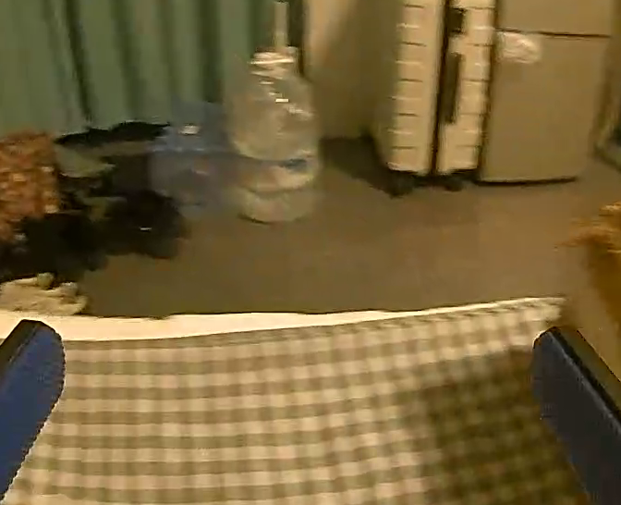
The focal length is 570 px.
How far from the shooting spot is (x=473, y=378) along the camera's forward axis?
40.0 centimetres

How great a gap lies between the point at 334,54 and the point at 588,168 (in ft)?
3.246

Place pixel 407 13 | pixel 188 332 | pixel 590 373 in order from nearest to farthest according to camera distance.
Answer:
pixel 590 373
pixel 188 332
pixel 407 13

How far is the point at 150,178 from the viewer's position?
1580 mm

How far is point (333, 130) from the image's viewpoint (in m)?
2.001

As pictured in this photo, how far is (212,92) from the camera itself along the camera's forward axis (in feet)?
6.403

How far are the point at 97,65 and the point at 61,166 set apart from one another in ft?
1.406

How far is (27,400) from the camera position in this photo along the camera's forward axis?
3.72 inches

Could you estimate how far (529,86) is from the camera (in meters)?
1.529

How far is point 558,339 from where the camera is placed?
10.5 cm

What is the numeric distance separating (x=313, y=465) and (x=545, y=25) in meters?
1.477

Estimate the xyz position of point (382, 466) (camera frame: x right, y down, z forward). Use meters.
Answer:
(0.046, 0.140, 0.351)

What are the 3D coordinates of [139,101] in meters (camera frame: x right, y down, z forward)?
(-0.626, -0.538, 1.954)

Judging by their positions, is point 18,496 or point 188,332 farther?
point 188,332

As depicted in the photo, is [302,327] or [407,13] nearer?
[302,327]

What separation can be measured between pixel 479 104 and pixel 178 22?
3.373 feet

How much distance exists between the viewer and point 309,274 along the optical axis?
56.21 inches

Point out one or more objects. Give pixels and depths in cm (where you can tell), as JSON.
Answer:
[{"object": "suitcase", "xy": [433, 77], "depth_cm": 149.2}, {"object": "small fridge", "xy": [544, 49], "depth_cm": 146.4}, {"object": "water jug", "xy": [276, 132]}, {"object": "checked cloth", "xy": [272, 456], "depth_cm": 35.8}]
